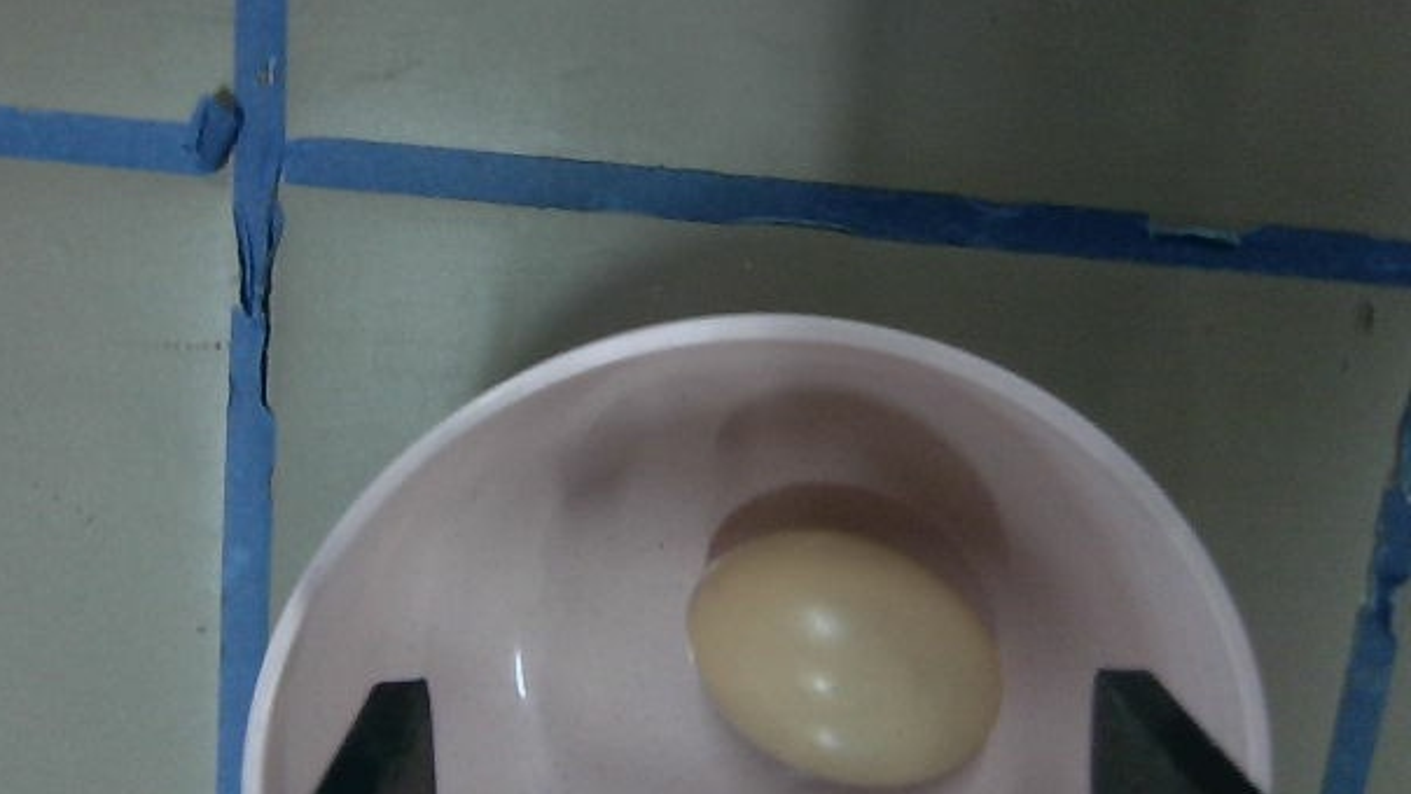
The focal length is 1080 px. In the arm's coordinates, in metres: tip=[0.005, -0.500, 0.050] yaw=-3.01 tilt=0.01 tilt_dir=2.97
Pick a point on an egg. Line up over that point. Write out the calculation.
Egg: at (842, 657)
Spot straight below the gripper: (738, 610)
Gap right in the image ≈ 0.017 m
Gap up in the image ≈ -0.006 m
Image right, in the arm's axes = (cos(yaw), sin(yaw)) = (cos(-3.01), sin(-3.01)) = (-0.991, -0.131)
Image up, in the arm's axes = (-sin(yaw), cos(yaw)) = (0.131, -0.991)
Move = gap right × image right + gap up × image up = 0.017 × (-0.991, -0.131) + (-0.006) × (0.131, -0.991) = (-0.018, 0.004) m
New position = tip + move = (0.005, -0.500) + (-0.018, 0.004) = (-0.013, -0.496) m
Distance to move = √((-0.018)² + 0.004²) = 0.018 m
Lined up before the move (within 0.02 m)? 0.018 < 0.02, so yes
